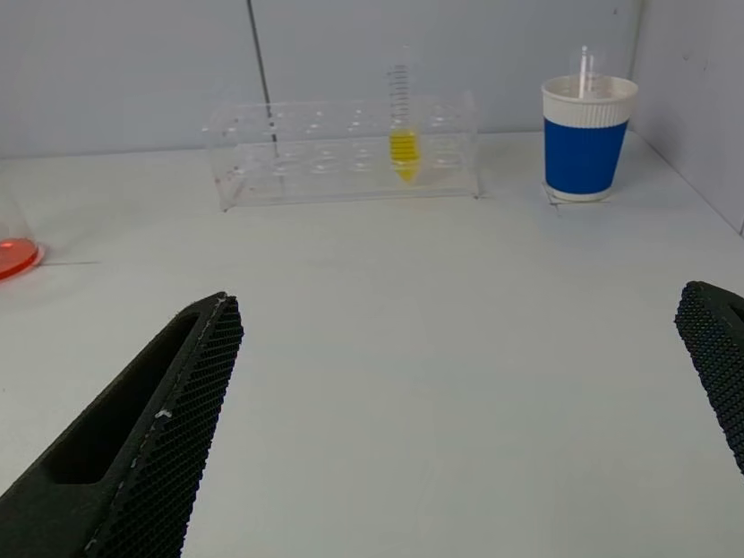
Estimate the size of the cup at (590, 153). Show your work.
True span ≈ 10.5 cm
Edges: (590, 78), (590, 201)
Span in the image = 201 - 78 = 123 px
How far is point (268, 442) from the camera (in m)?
0.300
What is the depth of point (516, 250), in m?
0.450
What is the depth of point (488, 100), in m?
0.655
